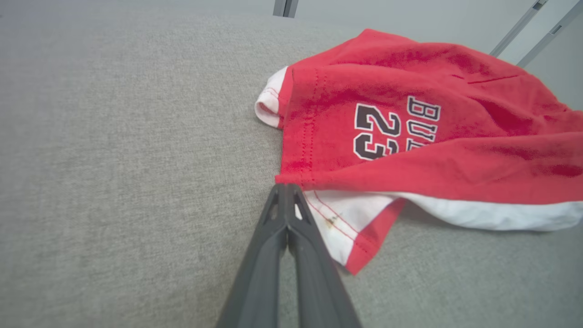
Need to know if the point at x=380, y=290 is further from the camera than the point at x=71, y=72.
no
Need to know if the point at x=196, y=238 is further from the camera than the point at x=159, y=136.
no
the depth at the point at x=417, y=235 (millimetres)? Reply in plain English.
I'd estimate 136mm.
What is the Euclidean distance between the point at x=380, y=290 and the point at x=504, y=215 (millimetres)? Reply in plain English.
I'd say 105mm.
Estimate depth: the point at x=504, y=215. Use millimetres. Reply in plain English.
143mm, roughly.
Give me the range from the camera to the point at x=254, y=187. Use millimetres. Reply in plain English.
Estimated at 124mm.
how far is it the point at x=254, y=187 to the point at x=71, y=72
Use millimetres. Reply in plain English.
149mm
